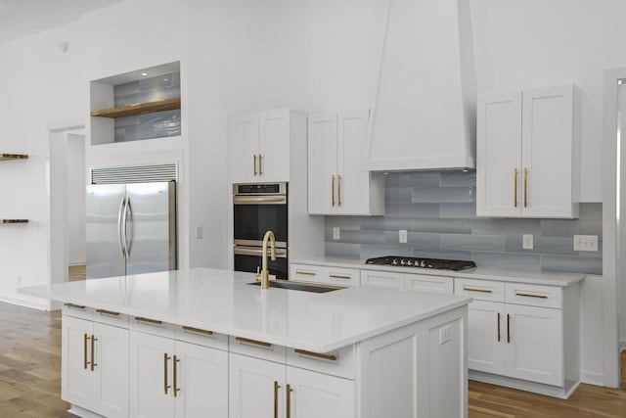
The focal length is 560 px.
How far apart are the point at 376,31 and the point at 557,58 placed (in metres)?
1.75

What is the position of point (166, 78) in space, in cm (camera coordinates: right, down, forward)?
(-161, -143, 621)

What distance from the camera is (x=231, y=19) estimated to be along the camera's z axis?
603 cm

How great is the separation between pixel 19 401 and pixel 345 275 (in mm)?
2707

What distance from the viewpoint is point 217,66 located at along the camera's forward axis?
19.3 ft

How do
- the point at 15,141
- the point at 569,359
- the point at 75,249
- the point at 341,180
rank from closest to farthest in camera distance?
the point at 569,359, the point at 341,180, the point at 15,141, the point at 75,249

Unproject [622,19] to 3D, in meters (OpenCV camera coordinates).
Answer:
(2.31, -1.41, 4.20)

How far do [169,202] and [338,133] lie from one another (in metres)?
1.78

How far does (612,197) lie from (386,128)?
6.01ft

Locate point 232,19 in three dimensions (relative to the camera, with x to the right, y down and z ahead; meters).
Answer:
(-0.86, -2.03, 6.04)

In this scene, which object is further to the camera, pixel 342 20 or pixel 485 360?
pixel 342 20

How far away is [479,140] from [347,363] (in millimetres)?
2757

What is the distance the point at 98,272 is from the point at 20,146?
272 centimetres

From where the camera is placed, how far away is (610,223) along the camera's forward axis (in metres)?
4.22

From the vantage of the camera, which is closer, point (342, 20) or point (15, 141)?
point (342, 20)

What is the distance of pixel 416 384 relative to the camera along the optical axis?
8.58 feet

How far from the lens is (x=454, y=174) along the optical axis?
16.3 feet

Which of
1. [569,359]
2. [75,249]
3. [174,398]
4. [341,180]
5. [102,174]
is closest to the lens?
[174,398]

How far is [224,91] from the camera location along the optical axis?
5938mm

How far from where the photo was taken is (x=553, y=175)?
4.17 m

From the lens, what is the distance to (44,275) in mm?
7297

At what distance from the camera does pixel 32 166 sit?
7496 millimetres

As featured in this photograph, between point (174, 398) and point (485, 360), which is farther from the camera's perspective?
point (485, 360)
